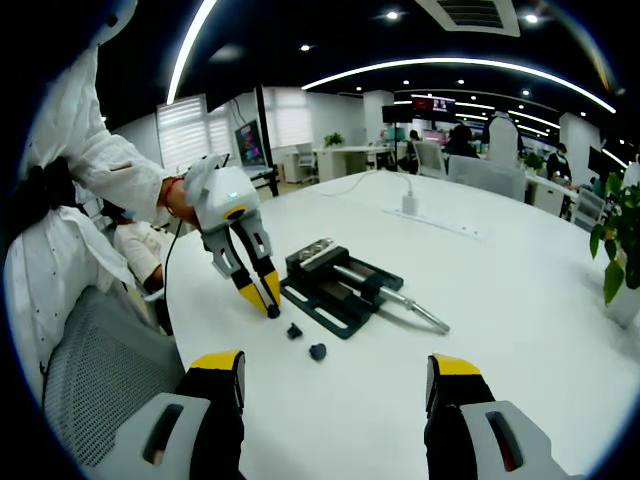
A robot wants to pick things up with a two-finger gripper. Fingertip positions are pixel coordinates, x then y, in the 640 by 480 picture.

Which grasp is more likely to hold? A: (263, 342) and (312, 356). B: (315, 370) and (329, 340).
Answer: B

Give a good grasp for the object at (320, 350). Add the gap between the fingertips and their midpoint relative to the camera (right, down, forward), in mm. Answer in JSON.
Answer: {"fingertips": [[314, 367], [321, 341]], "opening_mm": 36, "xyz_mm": [-14, 108, 216]}

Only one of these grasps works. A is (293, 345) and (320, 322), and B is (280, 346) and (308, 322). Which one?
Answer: B

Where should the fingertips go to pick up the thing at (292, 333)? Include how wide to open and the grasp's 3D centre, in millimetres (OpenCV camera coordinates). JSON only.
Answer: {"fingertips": [[280, 338], [311, 329]], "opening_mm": 39, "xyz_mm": [-42, 95, 243]}

